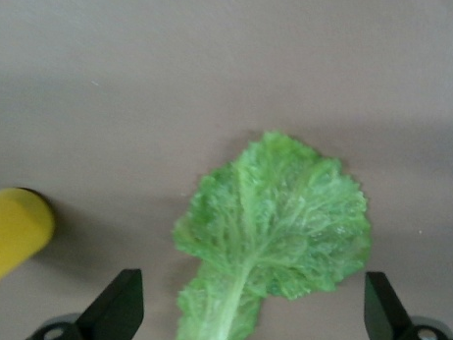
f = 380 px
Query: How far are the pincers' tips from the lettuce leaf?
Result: 7.5 centimeters.
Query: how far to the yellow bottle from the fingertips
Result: 15.9 centimeters.
